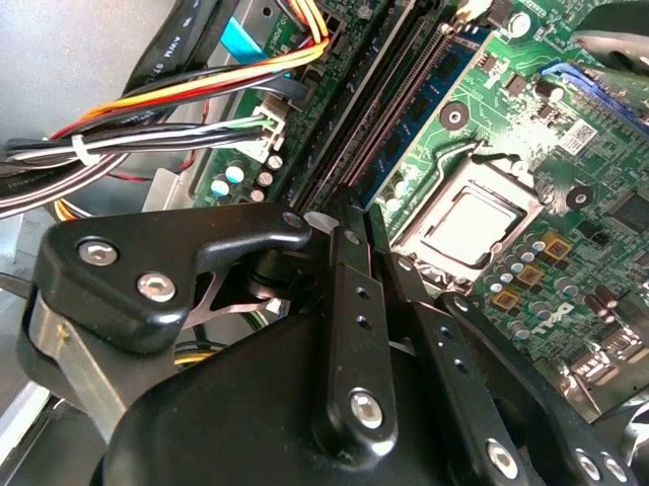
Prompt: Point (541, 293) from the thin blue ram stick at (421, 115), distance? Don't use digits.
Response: thirteen centimetres

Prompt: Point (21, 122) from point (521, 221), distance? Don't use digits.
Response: twenty-four centimetres

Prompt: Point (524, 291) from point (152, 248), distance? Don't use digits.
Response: twenty centimetres

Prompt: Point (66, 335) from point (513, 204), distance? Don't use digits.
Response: eighteen centimetres

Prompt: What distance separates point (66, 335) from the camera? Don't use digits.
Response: seven centimetres

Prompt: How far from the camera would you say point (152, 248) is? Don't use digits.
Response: eight centimetres

